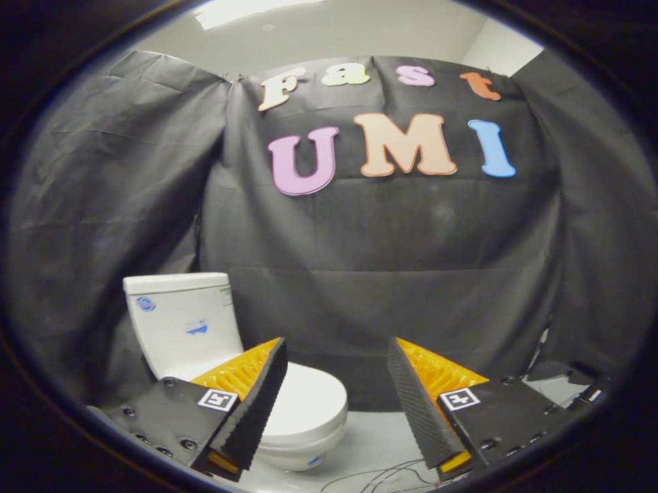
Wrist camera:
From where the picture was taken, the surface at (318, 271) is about 78.1 cm away.
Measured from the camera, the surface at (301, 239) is 80.2 cm away.
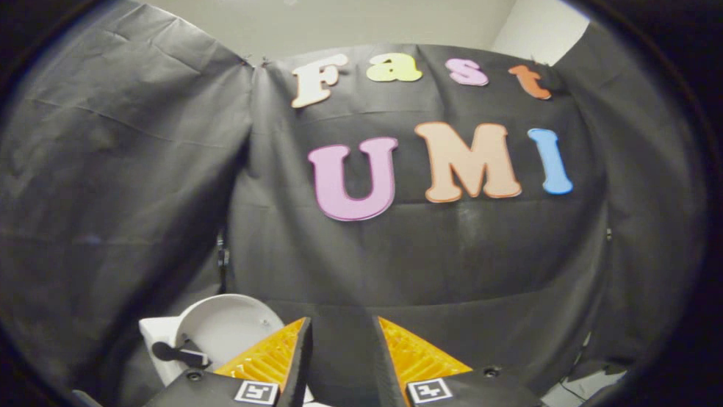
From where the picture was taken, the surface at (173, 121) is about 60.0 cm away.
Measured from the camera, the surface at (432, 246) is 69.2 cm away.
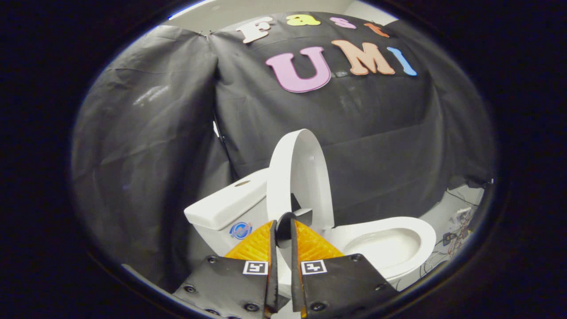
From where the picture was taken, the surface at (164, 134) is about 33.9 cm away.
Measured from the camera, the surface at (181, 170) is 40.6 cm away.
